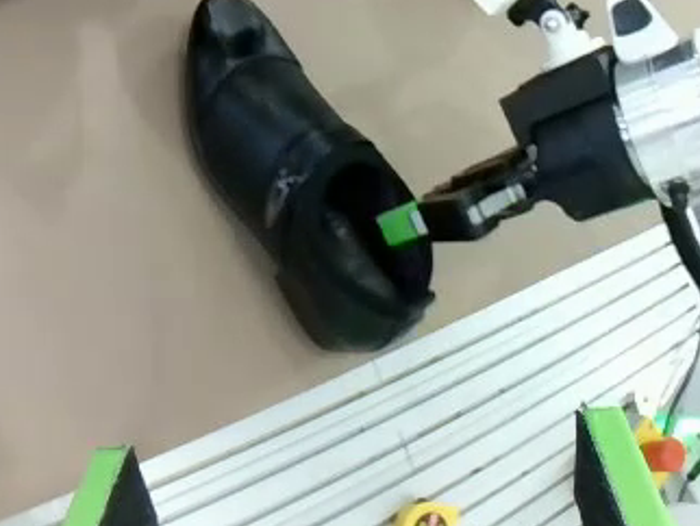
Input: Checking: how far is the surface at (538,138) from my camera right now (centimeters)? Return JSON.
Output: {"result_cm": 42.3}
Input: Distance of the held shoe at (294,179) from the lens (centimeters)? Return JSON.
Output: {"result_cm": 47.8}
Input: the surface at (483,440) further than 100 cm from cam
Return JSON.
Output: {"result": false}
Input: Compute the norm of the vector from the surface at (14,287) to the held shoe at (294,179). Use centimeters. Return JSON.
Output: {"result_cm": 19.3}
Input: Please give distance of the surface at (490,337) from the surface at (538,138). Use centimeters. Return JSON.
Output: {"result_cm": 40.9}
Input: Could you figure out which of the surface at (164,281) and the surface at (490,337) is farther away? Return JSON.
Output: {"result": "surface at (490,337)"}
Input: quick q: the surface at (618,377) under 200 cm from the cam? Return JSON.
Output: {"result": true}
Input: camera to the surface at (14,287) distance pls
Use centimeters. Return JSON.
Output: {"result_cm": 47.3}
